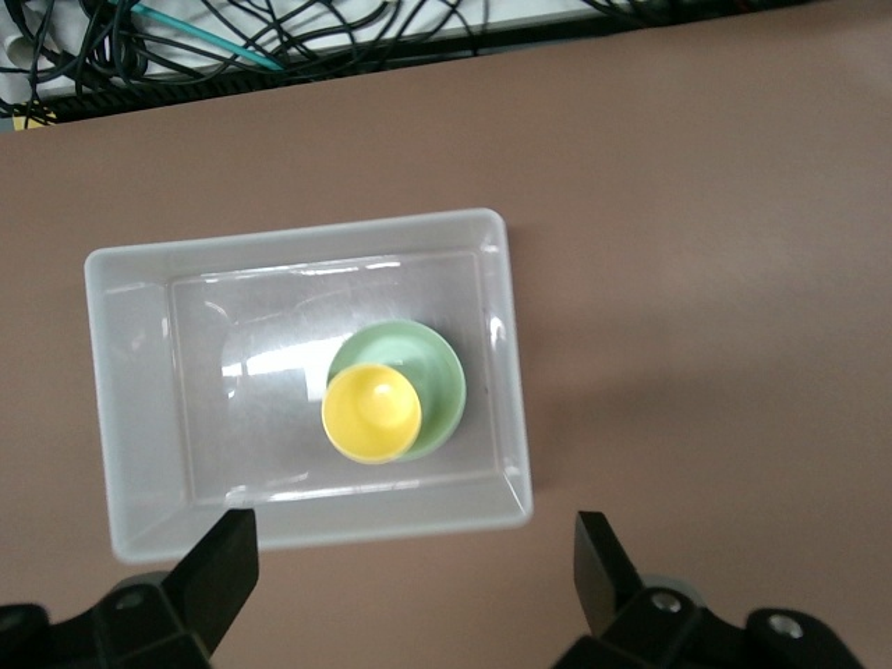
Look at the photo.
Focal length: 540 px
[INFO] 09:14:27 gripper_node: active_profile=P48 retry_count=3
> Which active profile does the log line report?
P48
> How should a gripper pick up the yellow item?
Grip it gently by the rim.
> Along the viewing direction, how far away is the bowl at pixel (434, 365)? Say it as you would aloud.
Forty-seven centimetres.
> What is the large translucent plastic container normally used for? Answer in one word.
Storage
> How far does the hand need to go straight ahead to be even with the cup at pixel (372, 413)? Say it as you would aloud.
Twenty-seven centimetres.
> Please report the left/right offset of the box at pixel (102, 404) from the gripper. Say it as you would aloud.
Twenty-seven centimetres to the left.
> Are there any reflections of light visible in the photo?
Yes, bright glare shows on the shiny plastic surfaces.
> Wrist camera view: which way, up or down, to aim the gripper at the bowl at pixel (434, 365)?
Up.
